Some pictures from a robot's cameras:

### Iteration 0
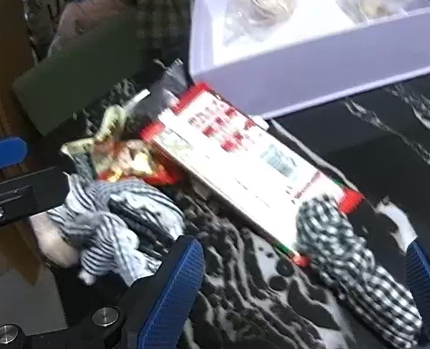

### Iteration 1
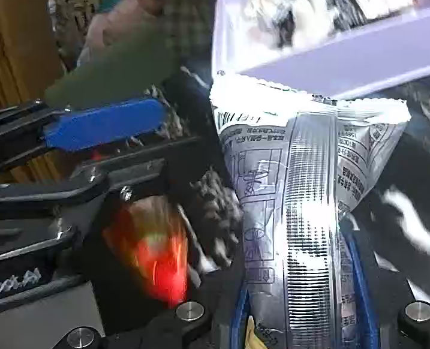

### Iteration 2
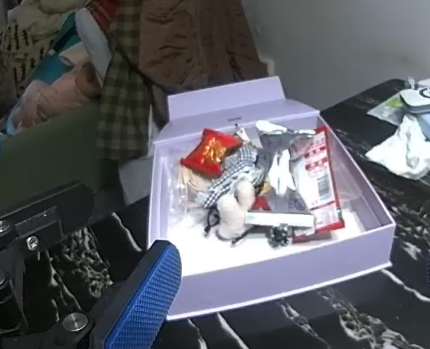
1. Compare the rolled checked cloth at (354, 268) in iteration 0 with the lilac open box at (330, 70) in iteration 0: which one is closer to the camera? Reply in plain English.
The rolled checked cloth sits closer.
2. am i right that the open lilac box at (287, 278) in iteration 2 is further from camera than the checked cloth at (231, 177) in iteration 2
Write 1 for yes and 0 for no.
0
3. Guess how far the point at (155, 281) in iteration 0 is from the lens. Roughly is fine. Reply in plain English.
About 0.10 m from the camera.
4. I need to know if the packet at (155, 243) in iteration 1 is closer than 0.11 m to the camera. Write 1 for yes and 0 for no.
0
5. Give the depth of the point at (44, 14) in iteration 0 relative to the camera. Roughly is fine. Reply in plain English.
Estimated at 1.84 m.
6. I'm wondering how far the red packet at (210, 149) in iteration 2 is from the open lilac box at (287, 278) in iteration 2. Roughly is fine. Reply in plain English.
They're about 0.18 m apart.
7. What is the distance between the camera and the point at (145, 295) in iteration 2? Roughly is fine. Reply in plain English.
Roughly 0.10 m from the viewpoint.
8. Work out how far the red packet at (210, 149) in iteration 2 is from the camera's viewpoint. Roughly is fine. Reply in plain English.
0.43 m from the camera.
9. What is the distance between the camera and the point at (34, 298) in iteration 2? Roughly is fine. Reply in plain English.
About 0.38 m from the camera.
